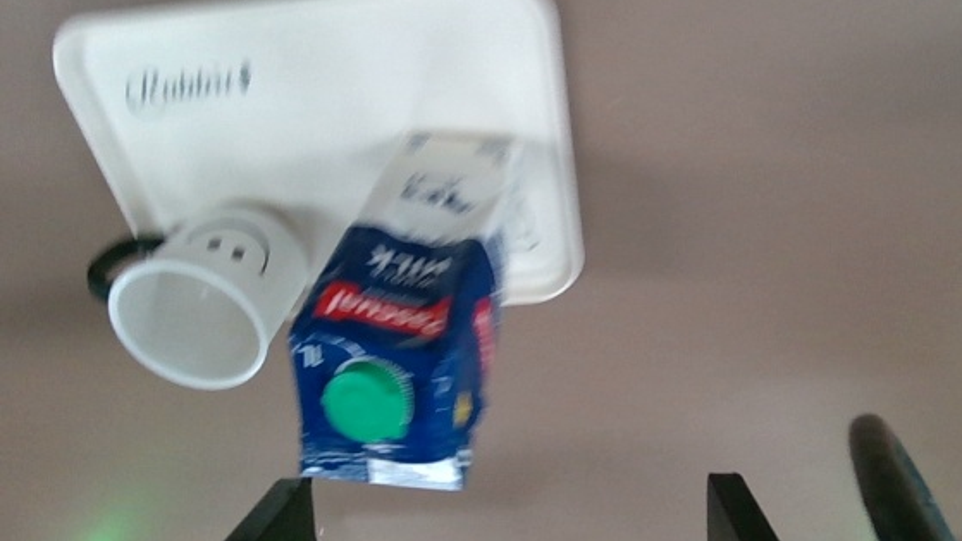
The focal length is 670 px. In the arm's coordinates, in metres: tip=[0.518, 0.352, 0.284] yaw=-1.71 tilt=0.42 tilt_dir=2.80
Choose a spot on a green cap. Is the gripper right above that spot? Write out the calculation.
Green cap: pixel (365, 402)
Going straight down, the gripper lands at: (573, 103)
Gap right in the picture ≈ -0.070 m
Gap up in the picture ≈ -0.051 m
Picture right, in the arm's axes = (cos(yaw), sin(yaw)) = (cos(-1.71), sin(-1.71)) = (-0.139, -0.990)
Picture up, in the arm's axes = (-sin(yaw), cos(yaw)) = (0.990, -0.139)
Move = gap right × picture right + gap up × picture up = -0.070 × (-0.139, -0.990) + (-0.051) × (0.990, -0.139) = (-0.041, 0.076) m
Goal = tip + move = (0.518, 0.352) + (-0.041, 0.076) = (0.477, 0.428) m
Distance to move = √((-0.041)² + 0.076²) = 0.086 m
Lined up (within 0.02 m)? 0.086 ≥ 0.02, so no
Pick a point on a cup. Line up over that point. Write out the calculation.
Cup: pixel (203, 298)
Going straight down, the gripper lands at: (573, 103)
Gap right in the picture ≈ -0.247 m
Gap up in the picture ≈ -0.125 m
Picture right, in the arm's axes = (cos(yaw), sin(yaw)) = (cos(-1.71), sin(-1.71)) = (-0.139, -0.990)
Picture up, in the arm's axes = (-sin(yaw), cos(yaw)) = (0.990, -0.139)
Move = gap right × picture right + gap up × picture up = -0.247 × (-0.139, -0.990) + (-0.125) × (0.990, -0.139) = (-0.089, 0.262) m
Goal = tip + move = (0.518, 0.352) + (-0.089, 0.262) = (0.429, 0.614) m
Distance to move = √((-0.089)² + 0.262²) = 0.277 m
Lined up already (within 0.02 m)? 0.277 ≥ 0.02, so no
